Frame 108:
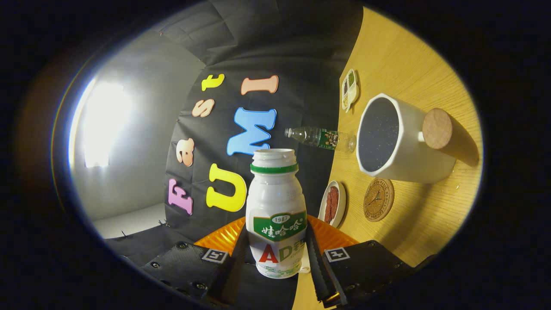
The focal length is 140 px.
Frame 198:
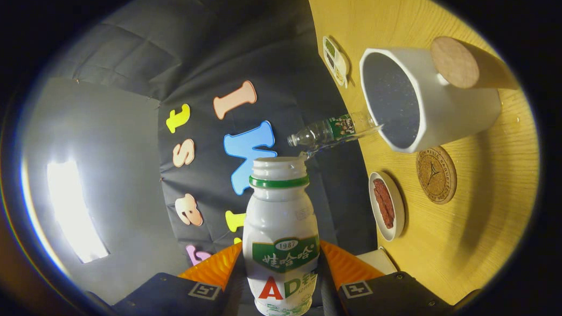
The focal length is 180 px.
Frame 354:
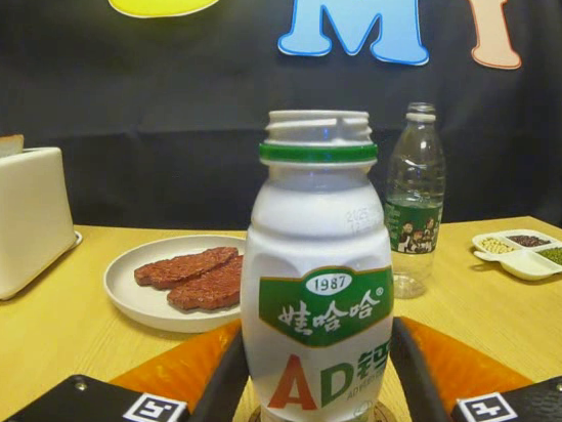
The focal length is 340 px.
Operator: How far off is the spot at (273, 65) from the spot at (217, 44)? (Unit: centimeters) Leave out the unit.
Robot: 11.1
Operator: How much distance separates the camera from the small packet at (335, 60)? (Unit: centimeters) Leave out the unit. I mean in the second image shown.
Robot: 42.0
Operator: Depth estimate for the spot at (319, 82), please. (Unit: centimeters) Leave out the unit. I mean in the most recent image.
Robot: 55.7
